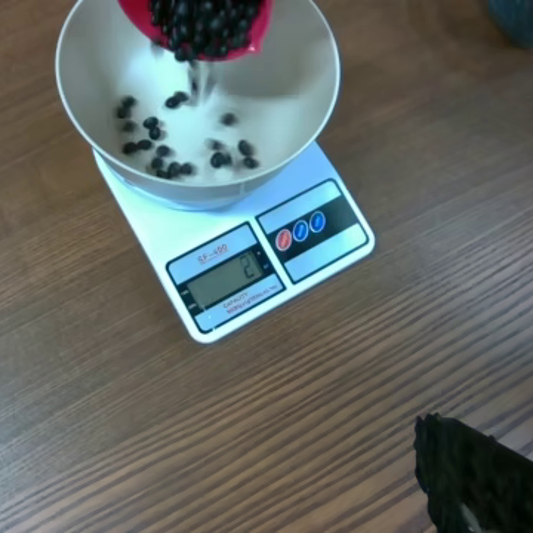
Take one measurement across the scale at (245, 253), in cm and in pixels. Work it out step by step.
Real size ≈ 14.9 cm
Edge pixels: (147, 253), (325, 157)
Apparent size = sqrt((325 - 147)^2 + (253 - 157)^2) = 202 px
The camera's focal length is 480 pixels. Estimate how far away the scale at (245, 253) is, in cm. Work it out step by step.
Distance = focal length * real size / apparent size = 480 * 14.9 / 202 = 35.4 cm
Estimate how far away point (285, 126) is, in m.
0.33
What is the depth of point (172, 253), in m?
0.33
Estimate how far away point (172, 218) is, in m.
0.34
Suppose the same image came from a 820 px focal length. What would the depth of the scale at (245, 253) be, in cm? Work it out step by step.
Distance = focal length * real size / apparent size = 820 * 14.9 / 202 = 60.5 cm
